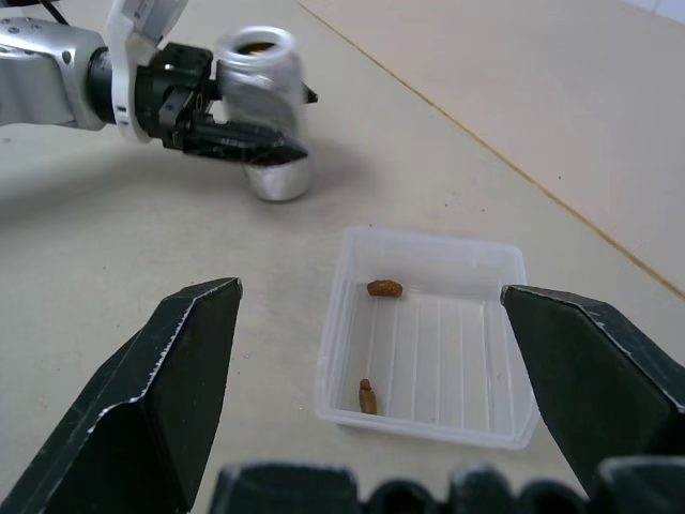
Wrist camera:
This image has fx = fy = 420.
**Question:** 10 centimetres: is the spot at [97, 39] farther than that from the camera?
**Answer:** Yep.

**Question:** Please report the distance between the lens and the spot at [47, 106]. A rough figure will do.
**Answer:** Close to 27 centimetres.

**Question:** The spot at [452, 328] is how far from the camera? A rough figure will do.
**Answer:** Roughly 26 centimetres from the viewpoint.

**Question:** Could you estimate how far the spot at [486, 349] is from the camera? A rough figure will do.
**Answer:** About 25 centimetres from the camera.

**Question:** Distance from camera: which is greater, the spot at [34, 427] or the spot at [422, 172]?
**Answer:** Farther: the spot at [422, 172]

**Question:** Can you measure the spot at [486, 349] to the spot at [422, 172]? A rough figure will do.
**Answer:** Around 15 centimetres.

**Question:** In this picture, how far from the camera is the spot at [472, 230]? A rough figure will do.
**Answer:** That's 30 centimetres.

